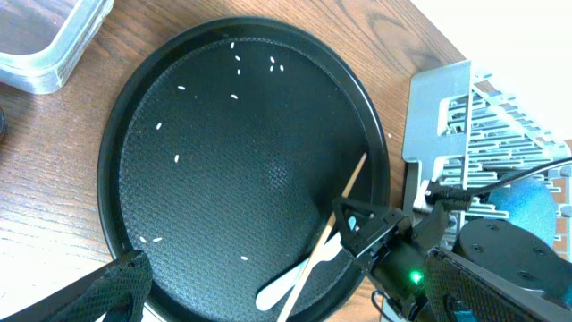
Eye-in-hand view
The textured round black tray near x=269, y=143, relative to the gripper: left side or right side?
left

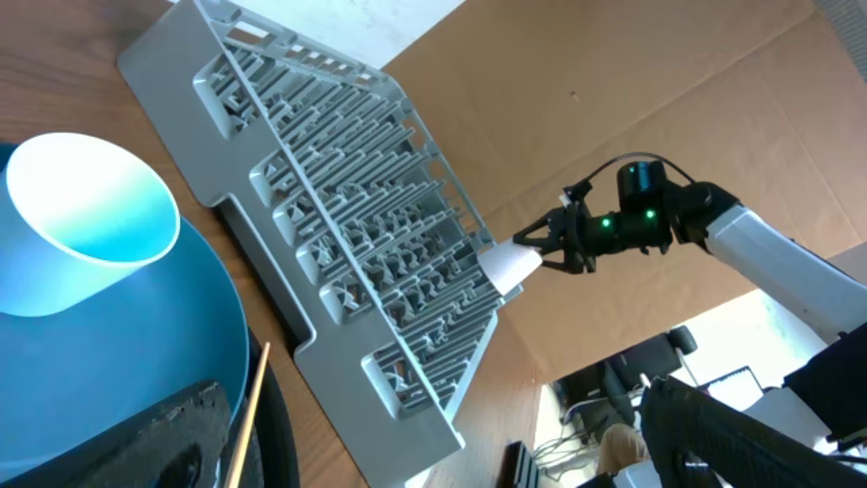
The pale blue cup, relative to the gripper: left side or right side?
left

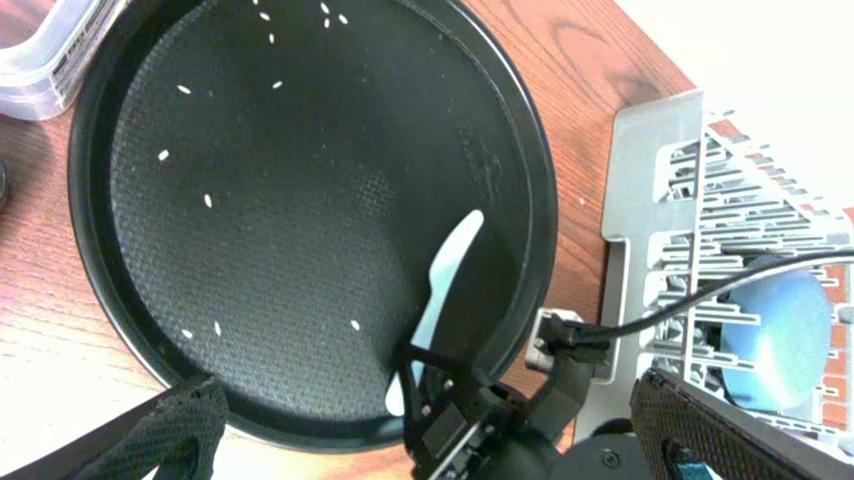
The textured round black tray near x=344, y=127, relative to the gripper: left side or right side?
left

